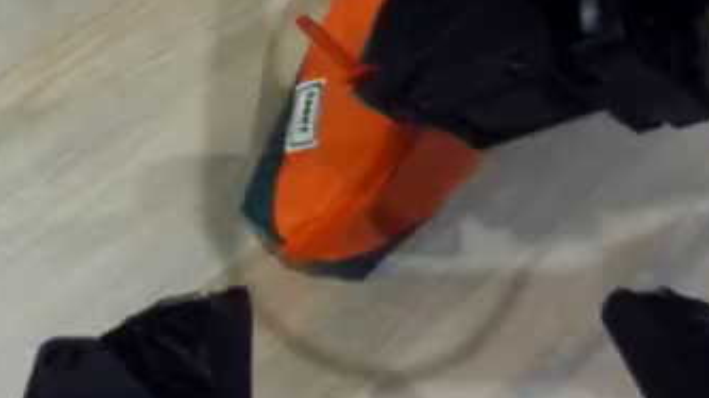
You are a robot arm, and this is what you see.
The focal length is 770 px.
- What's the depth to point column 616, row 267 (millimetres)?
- About 459 mm.
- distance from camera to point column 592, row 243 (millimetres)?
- About 460 mm.
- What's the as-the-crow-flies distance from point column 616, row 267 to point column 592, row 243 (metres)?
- About 0.018 m.
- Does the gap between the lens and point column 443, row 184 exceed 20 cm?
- Yes.
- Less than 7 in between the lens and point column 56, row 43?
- No.
